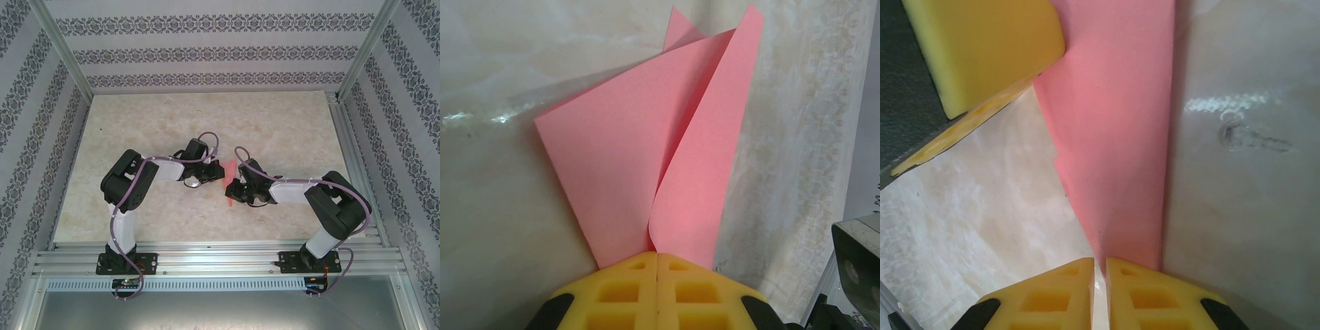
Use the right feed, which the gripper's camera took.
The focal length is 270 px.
The gap from the gripper tips to the paper at (1120, 137) is around 2 inches.
